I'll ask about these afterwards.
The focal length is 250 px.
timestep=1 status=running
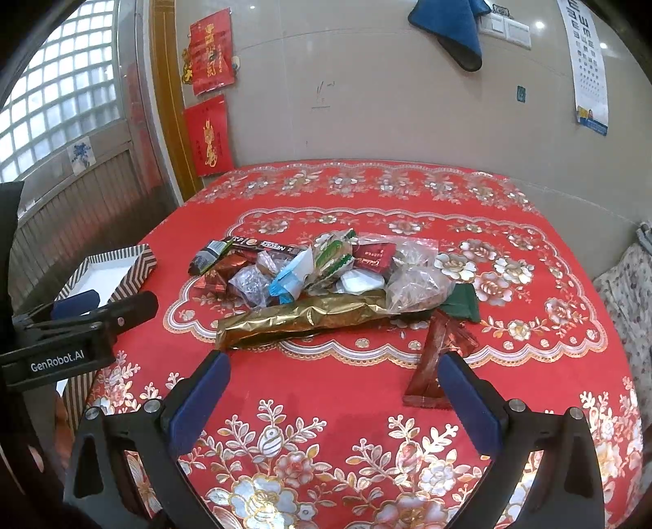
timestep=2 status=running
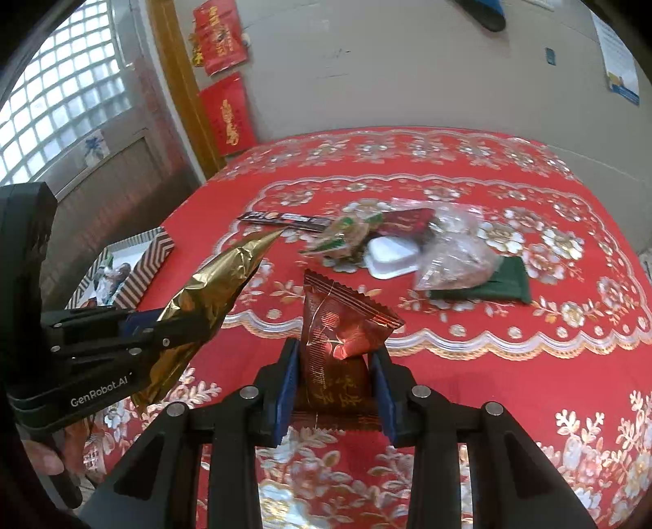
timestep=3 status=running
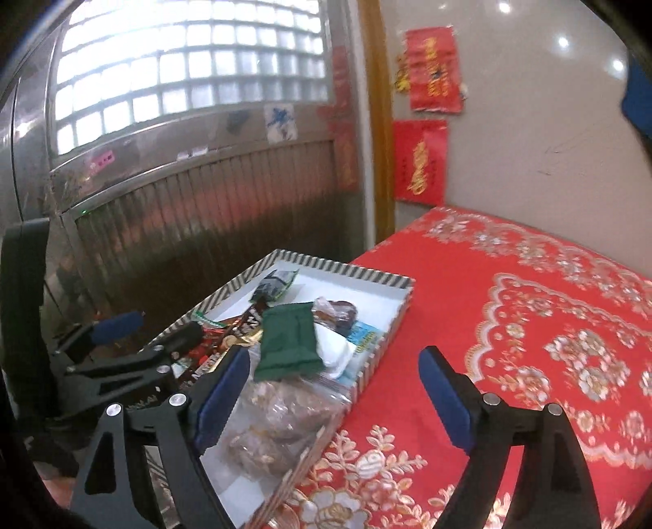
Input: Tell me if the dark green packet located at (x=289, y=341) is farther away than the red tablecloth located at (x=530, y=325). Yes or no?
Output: No.
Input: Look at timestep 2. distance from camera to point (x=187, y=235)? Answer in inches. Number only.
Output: 14.0
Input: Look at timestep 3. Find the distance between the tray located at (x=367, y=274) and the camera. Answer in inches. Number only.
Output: 12.9
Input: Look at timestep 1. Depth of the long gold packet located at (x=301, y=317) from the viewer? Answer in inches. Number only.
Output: 8.5
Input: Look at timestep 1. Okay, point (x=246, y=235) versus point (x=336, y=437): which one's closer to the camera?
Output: point (x=336, y=437)
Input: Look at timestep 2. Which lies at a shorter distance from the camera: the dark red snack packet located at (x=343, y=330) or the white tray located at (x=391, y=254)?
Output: dark red snack packet
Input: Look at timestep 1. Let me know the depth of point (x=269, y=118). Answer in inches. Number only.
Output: 23.7
